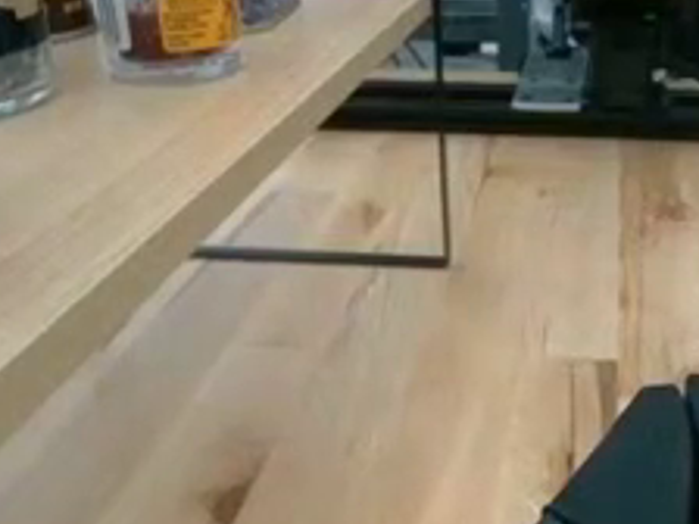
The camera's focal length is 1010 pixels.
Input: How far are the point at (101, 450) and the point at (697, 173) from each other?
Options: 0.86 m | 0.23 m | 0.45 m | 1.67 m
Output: 0.45 m
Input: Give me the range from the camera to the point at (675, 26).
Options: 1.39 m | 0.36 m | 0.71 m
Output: 0.71 m
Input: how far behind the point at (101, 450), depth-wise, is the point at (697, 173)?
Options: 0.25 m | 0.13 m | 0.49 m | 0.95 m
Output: 0.25 m
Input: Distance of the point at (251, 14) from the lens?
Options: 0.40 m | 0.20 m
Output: 0.40 m
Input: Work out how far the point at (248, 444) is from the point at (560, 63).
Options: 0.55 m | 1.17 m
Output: 0.55 m
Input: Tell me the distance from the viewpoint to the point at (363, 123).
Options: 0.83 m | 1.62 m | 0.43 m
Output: 0.83 m
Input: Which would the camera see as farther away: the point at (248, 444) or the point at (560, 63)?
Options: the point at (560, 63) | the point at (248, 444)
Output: the point at (560, 63)
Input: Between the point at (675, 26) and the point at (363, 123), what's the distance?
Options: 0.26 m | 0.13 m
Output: 0.26 m
